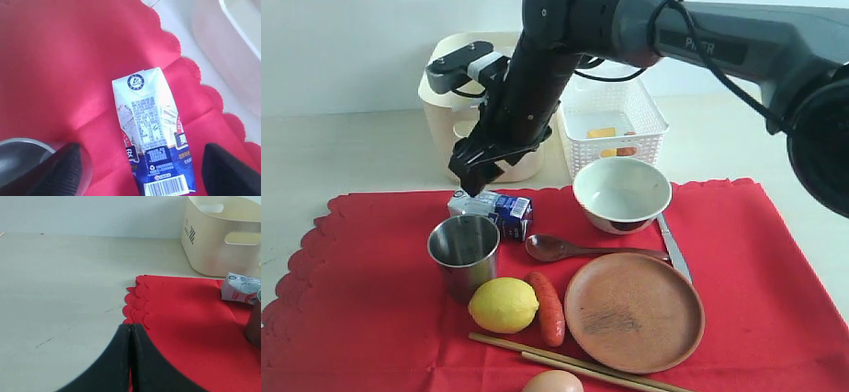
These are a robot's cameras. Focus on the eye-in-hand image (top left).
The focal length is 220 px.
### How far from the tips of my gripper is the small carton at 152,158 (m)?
The small carton at 152,158 is 0.050 m away.

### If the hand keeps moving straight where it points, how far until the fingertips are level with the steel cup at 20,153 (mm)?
67 mm along the approach axis.

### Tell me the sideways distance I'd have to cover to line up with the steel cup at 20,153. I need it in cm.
Around 10.8 cm left.

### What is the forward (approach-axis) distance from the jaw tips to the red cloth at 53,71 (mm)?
Estimated 121 mm.

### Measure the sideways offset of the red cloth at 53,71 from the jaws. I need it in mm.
Maybe 90 mm left.

